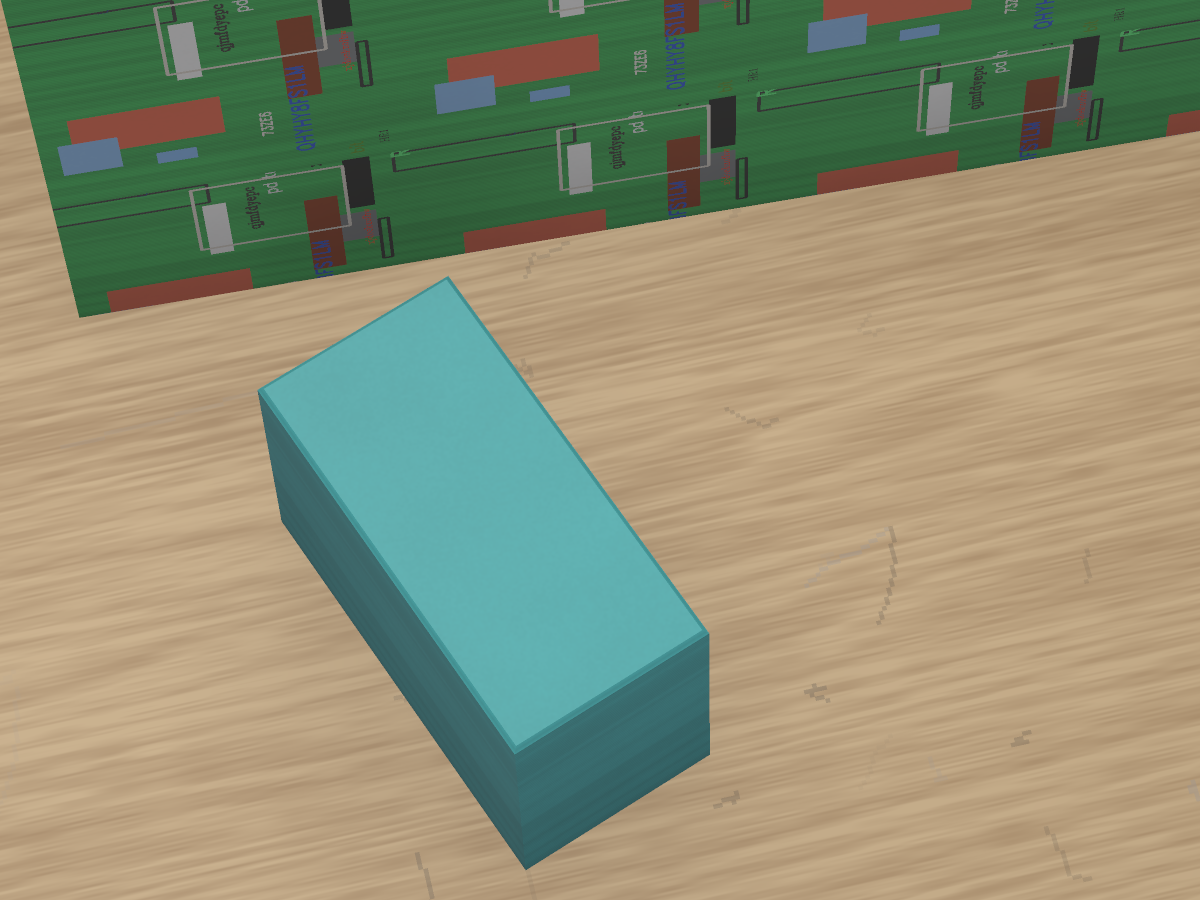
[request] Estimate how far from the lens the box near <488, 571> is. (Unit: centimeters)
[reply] 84.0 centimetres
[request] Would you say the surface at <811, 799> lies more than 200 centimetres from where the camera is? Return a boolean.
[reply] false
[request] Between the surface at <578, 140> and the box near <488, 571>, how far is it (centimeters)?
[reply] 8.9 centimetres
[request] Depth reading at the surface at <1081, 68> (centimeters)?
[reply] 90.0 centimetres
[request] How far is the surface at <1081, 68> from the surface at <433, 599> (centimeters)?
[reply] 15.1 centimetres
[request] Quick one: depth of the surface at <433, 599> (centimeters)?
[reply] 83.8 centimetres
